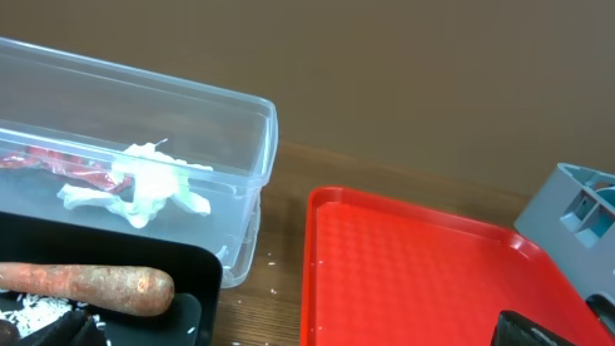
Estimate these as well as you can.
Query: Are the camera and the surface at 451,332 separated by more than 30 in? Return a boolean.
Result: False
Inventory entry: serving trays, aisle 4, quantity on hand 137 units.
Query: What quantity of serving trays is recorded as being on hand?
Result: 137 units.
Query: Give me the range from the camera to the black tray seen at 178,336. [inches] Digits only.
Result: 10.9
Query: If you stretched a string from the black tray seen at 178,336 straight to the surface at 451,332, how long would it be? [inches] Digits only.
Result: 9.0
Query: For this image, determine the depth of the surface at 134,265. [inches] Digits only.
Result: 11.8
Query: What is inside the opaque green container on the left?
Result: The container on the left is not opaque green but clear, and it holds a crumpled white item and a red item.
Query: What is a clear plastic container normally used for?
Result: It is normally used for storing items while keeping them visible.
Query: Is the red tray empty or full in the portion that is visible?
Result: The visible portion of the red tray is empty.
